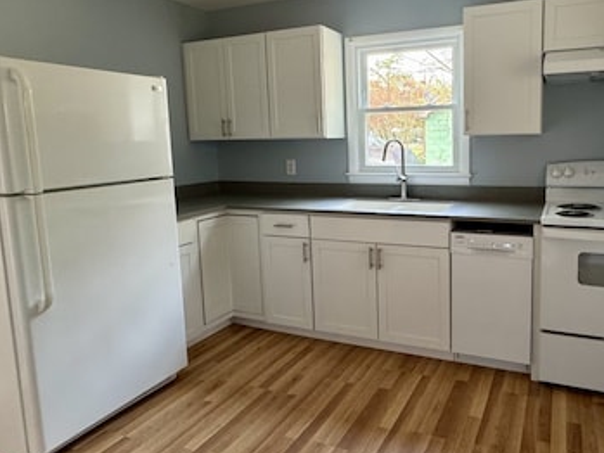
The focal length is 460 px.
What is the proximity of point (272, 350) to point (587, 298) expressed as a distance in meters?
1.94

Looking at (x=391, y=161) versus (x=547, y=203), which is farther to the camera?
(x=391, y=161)

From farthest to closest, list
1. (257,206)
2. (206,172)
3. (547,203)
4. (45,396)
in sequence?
(206,172)
(257,206)
(547,203)
(45,396)

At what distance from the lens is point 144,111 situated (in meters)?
2.44

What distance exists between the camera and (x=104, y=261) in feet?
7.72

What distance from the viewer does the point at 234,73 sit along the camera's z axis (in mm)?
3532

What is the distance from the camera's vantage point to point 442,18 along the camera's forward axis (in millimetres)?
2906

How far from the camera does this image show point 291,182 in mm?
3800

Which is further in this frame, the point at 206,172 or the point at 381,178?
the point at 206,172

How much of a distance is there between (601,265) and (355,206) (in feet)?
4.87

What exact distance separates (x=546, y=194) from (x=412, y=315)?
1154 millimetres

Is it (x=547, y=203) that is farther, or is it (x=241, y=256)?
(x=241, y=256)

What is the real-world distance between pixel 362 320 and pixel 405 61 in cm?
186

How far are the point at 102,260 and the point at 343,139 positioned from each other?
1.87 meters

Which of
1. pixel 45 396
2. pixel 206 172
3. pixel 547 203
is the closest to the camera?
pixel 45 396

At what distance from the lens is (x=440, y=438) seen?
209 cm

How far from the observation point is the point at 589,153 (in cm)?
256

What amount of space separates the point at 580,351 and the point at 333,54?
249 cm

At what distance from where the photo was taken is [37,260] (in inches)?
82.3

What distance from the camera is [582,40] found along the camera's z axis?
2.19 metres

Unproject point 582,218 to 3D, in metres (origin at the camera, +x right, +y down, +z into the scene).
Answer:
(1.42, -0.04, 2.09)

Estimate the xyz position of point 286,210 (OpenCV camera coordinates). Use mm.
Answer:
(-71, -125, 3079)

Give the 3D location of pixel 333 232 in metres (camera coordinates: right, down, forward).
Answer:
(0.23, 0.02, 2.94)
